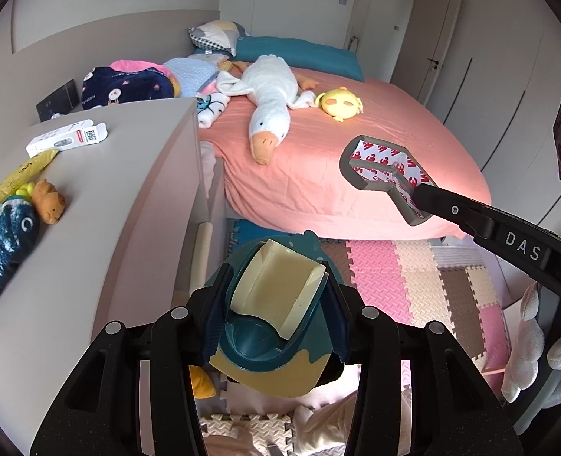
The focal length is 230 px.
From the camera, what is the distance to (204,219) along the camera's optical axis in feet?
1.774

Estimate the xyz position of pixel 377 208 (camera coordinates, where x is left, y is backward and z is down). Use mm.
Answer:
(-410, -909, -81)

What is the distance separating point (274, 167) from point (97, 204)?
2.081 ft

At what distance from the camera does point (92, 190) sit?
0.170m

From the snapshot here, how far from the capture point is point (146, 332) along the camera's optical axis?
7.0 cm

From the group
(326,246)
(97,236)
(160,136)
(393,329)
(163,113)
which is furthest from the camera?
(326,246)

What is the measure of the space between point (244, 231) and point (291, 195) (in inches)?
13.22

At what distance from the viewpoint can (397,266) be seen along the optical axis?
3.443ft

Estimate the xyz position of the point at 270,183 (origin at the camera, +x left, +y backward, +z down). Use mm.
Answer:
(34, -797, -156)

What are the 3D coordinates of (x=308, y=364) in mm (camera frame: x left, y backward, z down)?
(-15, -103, 71)

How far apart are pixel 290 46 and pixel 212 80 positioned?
103.7 cm

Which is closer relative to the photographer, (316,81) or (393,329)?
(393,329)

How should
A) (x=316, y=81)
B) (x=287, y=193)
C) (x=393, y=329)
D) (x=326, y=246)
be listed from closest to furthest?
(x=393, y=329), (x=287, y=193), (x=326, y=246), (x=316, y=81)

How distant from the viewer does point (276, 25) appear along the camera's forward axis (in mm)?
1883

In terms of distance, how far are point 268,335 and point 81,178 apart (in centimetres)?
25.1

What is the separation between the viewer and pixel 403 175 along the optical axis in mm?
151

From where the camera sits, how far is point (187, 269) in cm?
47.4

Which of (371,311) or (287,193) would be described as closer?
(371,311)

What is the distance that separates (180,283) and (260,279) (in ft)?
1.396

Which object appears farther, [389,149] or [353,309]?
[389,149]

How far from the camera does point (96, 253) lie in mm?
135

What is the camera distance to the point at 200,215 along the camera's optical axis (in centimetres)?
52.2

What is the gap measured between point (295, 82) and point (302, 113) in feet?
0.639
